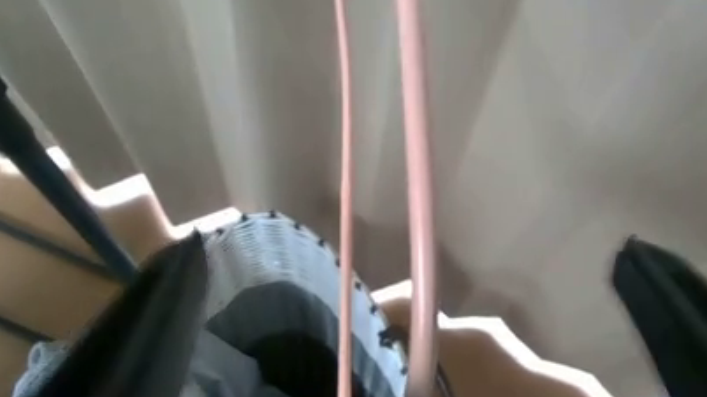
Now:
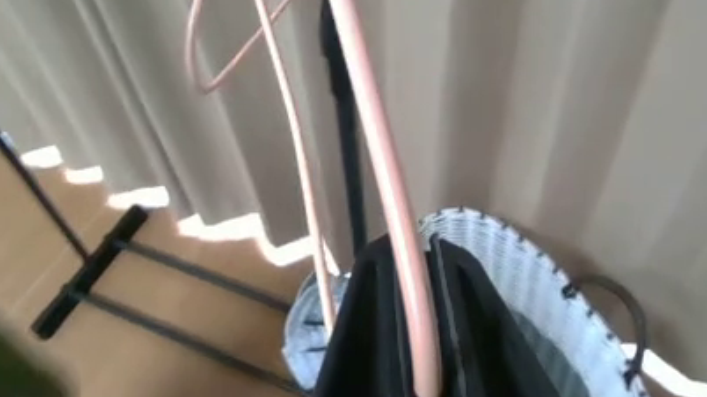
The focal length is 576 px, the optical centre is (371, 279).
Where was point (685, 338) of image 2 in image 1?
[537, 324]
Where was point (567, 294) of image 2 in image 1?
[383, 340]
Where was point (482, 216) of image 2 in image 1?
[297, 226]
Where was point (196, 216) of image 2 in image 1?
out of view
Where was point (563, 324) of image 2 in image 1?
[387, 358]
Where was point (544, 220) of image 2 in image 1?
[384, 214]
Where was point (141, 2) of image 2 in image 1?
out of view
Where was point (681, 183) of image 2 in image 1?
[530, 208]
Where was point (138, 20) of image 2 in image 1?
out of view
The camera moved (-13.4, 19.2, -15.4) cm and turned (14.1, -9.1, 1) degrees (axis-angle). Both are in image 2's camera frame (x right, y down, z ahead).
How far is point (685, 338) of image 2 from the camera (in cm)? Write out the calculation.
Match in image 1: (537, 324)
Lens distortion: small
Without the rotation = (537, 324) rotated by (-14.1, 9.1, -1) degrees = (657, 476)
Parallax in y = 476 - 338 = 138 px
Pixels from centre = 476 - 279 = 197 px
Depth = (focal length × move down - pixels from centre × move ahead) / parallax = (576 × 19.2 - 197 × (-15.4)) / 138 = (11059.2 - (-3033.8)) / 138 = 14093 / 138 = 102.1 cm
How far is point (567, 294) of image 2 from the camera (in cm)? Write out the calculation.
Match in image 1: (383, 340)
Lens distortion: small
Without the rotation = (383, 340) rotated by (-14.1, 9.1, -1) degrees = (482, 492)
Parallax in y = 492 - 294 = 198 px
Pixels from centre = 492 - 279 = 213 px
Depth = (focal length × move down - pixels from centre × move ahead) / parallax = (576 × 19.2 - 213 × (-15.4)) / 198 = (11059.2 - (-3280.2)) / 198 = 14339.4 / 198 = 72.4 cm
